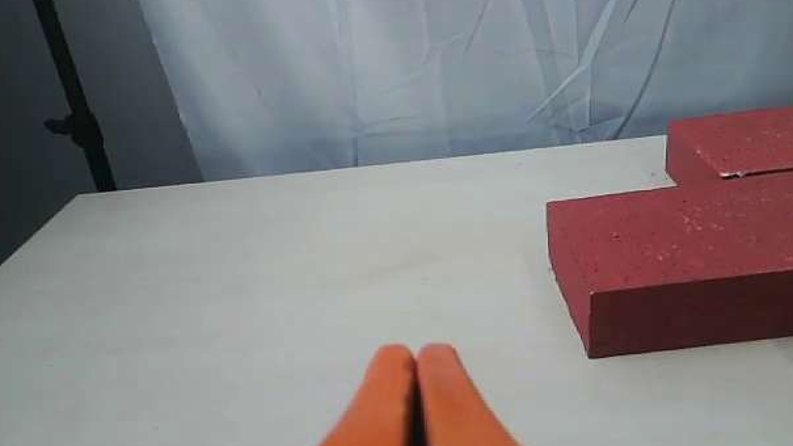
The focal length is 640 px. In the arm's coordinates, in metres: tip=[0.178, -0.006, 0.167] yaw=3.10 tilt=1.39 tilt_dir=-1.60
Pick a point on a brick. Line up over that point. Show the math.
Brick: pixel (679, 266)
Going straight down, the gripper lands: below the image
Offset right in the image ~ 0.148 m
Offset up in the image ~ 0.228 m
Image right, in the arm's axes = (cos(yaw), sin(yaw)) = (cos(3.10), sin(3.10)) = (-0.999, 0.042)
Image up, in the arm's axes = (-sin(yaw), cos(yaw)) = (-0.042, -0.999)
Move = offset right * image right + offset up * image up = 0.148 * (-0.999, 0.042) + 0.228 * (-0.042, -0.999) = (-0.157, -0.222) m
New position = tip + move = (0.178, -0.006) + (-0.157, -0.222) = (0.021, -0.228) m
Distance to move = sqrt((-0.157)**2 + (-0.222)**2) = 0.272 m
Already lined up (within 0.02 m)? 0.272 >= 0.02, so no
